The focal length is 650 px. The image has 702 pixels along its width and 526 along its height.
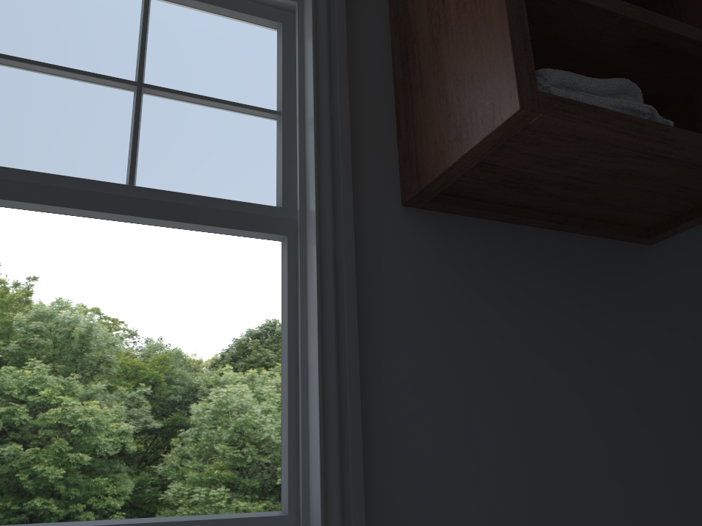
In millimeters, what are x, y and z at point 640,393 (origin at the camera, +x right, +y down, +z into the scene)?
(593, 267, 1327)

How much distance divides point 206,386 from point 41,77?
436 inches

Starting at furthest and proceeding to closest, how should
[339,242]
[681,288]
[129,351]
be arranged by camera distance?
[129,351], [681,288], [339,242]

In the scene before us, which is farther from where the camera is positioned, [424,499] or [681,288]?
[681,288]

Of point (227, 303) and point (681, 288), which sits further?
point (227, 303)

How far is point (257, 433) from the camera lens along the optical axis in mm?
13027

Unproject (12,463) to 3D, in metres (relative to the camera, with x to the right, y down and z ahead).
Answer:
(-5.98, 3.54, 11.58)

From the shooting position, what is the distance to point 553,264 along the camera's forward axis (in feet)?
4.40

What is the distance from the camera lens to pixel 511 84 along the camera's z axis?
0.95m

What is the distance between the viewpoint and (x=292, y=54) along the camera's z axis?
132cm

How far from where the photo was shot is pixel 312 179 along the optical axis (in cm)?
115

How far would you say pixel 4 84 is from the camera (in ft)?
9.04

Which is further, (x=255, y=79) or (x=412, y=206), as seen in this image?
(x=255, y=79)

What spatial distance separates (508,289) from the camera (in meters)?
1.27

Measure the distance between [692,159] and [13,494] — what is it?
12.8 m

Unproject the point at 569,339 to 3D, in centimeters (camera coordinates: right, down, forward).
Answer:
(44, 15, 129)

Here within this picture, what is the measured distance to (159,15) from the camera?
10.2ft

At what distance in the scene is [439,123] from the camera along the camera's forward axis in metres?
1.13

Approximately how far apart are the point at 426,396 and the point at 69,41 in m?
2.58

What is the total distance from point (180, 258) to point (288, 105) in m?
13.5

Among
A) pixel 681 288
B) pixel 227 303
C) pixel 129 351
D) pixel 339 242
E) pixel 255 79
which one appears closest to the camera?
pixel 339 242

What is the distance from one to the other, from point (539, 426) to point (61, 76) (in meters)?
4.50

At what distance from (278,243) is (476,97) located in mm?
13958
